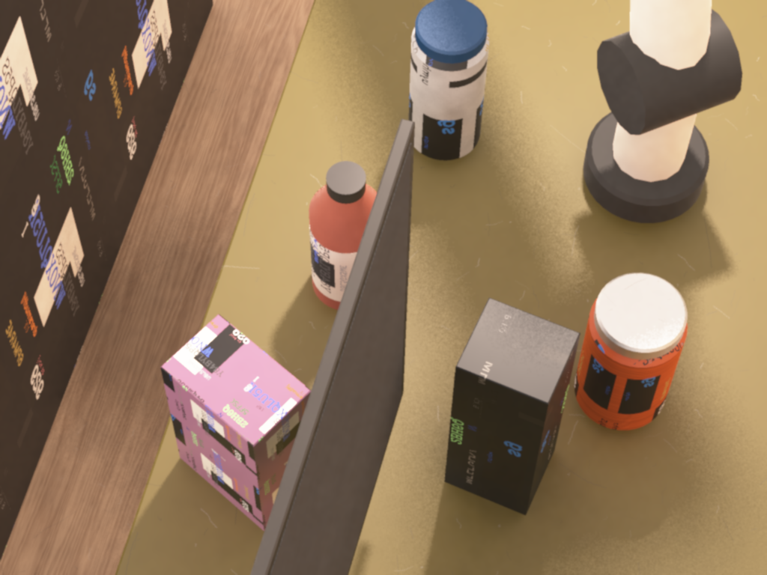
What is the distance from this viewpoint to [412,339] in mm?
1439

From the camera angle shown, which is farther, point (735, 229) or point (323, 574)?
point (735, 229)

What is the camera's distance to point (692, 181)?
58.10 inches

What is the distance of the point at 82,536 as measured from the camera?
7.420ft

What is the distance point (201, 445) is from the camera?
131.7cm

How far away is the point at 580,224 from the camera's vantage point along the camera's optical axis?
4.905ft

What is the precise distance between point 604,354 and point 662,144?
21.3 centimetres

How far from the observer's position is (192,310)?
2.43 metres

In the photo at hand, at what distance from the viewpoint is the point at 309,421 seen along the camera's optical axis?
2.979 feet

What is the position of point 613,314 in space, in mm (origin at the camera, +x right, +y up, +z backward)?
(168, -20, -1300)

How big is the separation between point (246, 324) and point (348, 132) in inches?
8.14

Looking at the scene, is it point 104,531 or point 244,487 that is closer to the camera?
point 244,487

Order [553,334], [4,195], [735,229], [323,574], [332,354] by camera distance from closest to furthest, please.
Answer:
[332,354] → [323,574] → [553,334] → [735,229] → [4,195]

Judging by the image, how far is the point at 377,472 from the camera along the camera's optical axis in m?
1.25

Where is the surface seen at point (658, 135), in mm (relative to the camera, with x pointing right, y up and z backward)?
(219, 121, -1419)

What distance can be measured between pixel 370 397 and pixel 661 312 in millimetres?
294

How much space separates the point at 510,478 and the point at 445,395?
0.391 feet
